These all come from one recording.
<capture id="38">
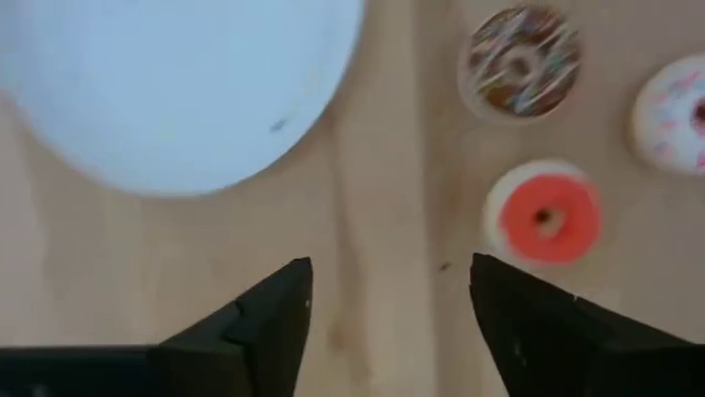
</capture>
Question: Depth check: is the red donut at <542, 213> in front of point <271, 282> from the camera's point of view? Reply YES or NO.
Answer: NO

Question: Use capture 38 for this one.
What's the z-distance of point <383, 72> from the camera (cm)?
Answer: 17.8 centimeters

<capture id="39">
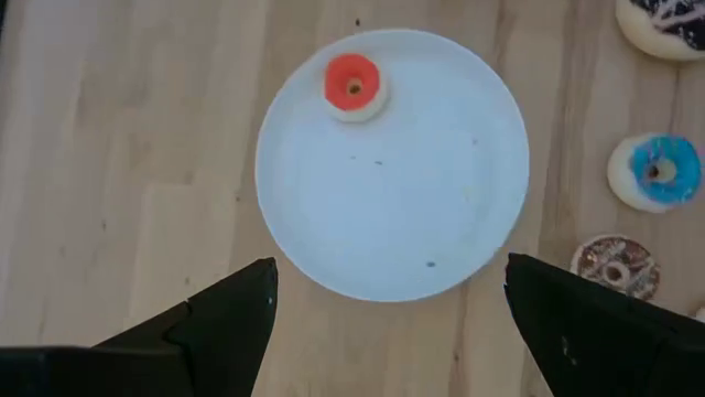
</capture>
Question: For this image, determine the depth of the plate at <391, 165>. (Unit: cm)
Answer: 28.0 centimeters

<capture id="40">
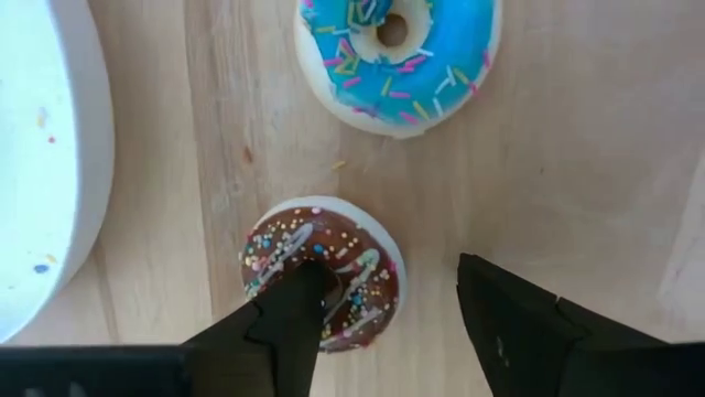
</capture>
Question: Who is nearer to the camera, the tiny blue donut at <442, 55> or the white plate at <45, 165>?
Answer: the tiny blue donut

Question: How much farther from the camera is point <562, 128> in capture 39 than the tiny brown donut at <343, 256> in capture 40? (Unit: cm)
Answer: 18.0 centimeters

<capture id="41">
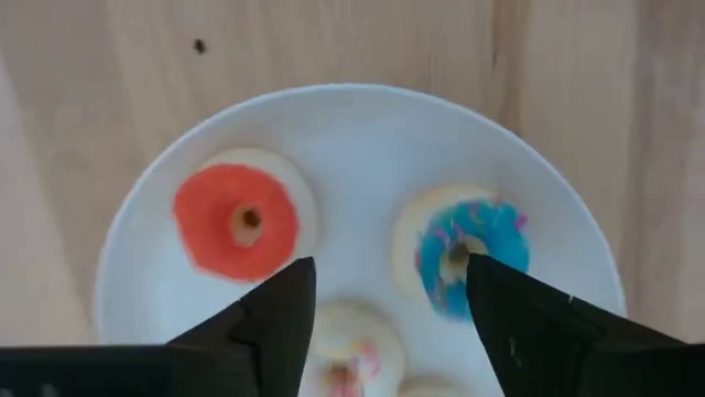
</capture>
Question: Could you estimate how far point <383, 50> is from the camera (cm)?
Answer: 13.7 centimeters

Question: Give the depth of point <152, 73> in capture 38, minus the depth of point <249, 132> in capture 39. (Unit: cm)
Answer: -12.4 centimeters

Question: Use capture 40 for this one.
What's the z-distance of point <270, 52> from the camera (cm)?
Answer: 10.3 centimeters

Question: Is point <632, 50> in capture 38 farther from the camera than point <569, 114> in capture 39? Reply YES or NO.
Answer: NO

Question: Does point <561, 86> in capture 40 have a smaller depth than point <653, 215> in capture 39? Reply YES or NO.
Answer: YES

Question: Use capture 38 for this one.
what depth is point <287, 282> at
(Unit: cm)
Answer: 8.5 centimeters

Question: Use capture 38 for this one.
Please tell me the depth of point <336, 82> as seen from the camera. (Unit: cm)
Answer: 17.9 centimeters

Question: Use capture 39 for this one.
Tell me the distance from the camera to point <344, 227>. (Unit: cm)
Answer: 28.5 centimeters

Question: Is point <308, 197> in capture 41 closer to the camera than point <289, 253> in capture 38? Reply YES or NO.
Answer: YES

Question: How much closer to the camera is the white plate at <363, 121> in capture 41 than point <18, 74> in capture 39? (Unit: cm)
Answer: 24.1 centimeters

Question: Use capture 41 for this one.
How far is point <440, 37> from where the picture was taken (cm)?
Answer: 13.5 centimeters

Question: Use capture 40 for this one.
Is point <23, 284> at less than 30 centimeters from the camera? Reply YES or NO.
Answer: YES

